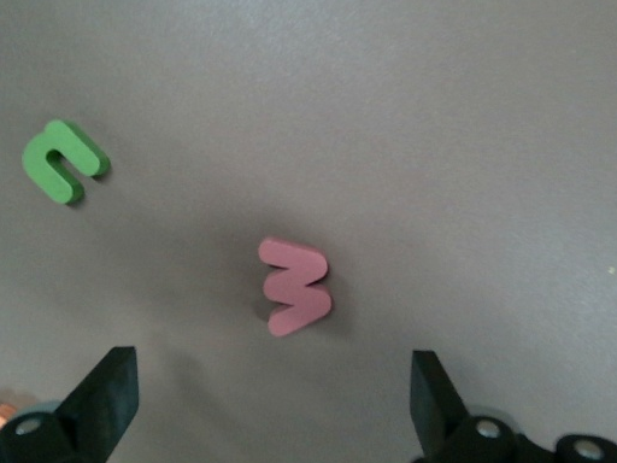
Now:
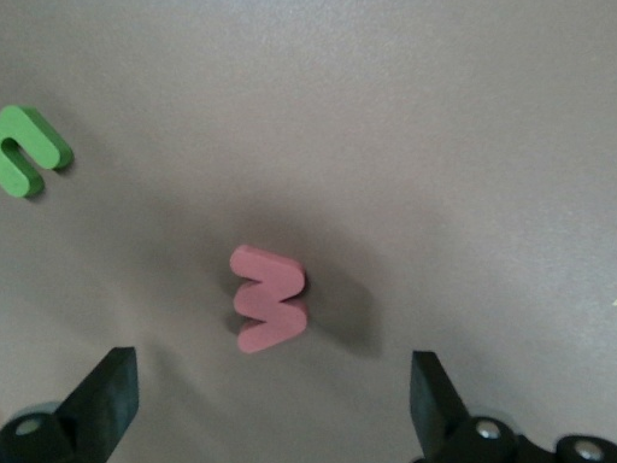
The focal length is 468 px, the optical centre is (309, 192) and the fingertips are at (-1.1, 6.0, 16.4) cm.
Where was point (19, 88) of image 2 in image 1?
[60, 105]
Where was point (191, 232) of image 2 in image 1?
[217, 228]
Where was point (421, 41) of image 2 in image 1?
[419, 44]
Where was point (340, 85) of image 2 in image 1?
[349, 87]
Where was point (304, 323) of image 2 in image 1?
[329, 305]
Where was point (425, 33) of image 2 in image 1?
[423, 36]
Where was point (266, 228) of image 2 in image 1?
[289, 220]
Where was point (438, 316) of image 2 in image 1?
[439, 307]
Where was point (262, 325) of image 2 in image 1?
[291, 309]
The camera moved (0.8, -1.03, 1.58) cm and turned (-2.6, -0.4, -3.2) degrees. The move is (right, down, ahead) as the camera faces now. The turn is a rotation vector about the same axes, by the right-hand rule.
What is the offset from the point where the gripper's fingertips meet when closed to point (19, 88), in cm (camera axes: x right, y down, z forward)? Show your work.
Same point in image 1: (60, 105)
Lens distortion: small
With the camera's turn undone = (60, 105) rotated by (2.6, 0.4, 3.2) degrees = (68, 69)
Parallax in x = 68 - 19 = 49 px
Pixels from centre = 68 - 309 = -241 px
Depth = (focal length · move right - pixels from centre · move ahead) / parallax = (468 · 0.8 - (-241) · 1.58) / 49 = (374.4 - (-380.78)) / 49 = 755.18 / 49 = 15.4 cm
Right of the camera = (x - centre x) · depth / focal length = (19 - 309) · 15.4 / 468 = -9.5 cm
Down from the camera = (y - centre y) · depth / focal length = (88 - 192) · 15.4 / 468 = -3.4 cm
From the fingertips = (right, down, depth) - fingertips = (-9.5, -3.4, 15.4) - (-1.1, 6.0, 16.4) = (-8.4, -9.4, -1.0) cm
Would closing now pinch that exact spot? no
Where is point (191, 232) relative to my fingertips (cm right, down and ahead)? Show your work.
Same point in image 1: (217, 228)
Lens distortion: small
With the camera's turn undone = (217, 228) rotated by (2.6, 0.4, 3.2) degrees = (219, 202)
Parallax in y = 202 - 232 = -30 px
Pixels from centre = 202 - 192 = 10 px
Depth = (focal length · move down - pixels from centre · move ahead) / parallax = (468 · (-1.03) - 10 · 1.58) / (-30) = (-482.04 - 15.8) / (-30) = -497.84 / (-30) = 16.6 cm
Right of the camera = (x - centre x) · depth / focal length = (191 - 309) · 16.6 / 468 = -4.2 cm
Down from the camera = (y - centre y) · depth / focal length = (232 - 192) · 16.6 / 468 = 1.4 cm
From the fingertips = (right, down, depth) - fingertips = (-4.2, 1.4, 16.6) - (-1.1, 6.0, 16.4) = (-3.1, -4.6, 0.2) cm
Would closing now pinch that exact spot? no
